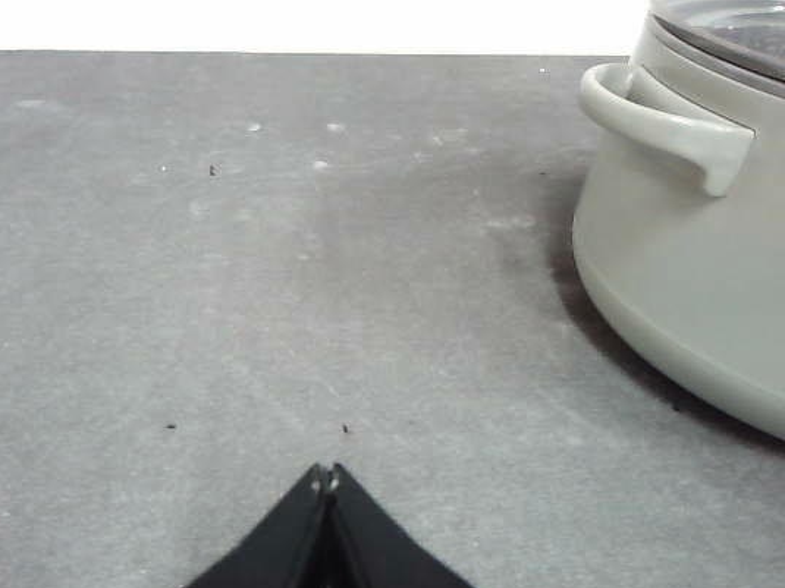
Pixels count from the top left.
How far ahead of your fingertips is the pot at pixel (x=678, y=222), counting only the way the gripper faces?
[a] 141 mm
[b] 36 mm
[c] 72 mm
a

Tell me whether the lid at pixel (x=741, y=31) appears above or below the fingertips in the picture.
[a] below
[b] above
b

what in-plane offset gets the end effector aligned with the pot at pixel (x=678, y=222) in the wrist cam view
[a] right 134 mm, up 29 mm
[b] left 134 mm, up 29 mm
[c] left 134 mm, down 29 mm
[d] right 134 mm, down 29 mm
a

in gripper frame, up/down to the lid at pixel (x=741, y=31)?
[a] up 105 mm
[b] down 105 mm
a

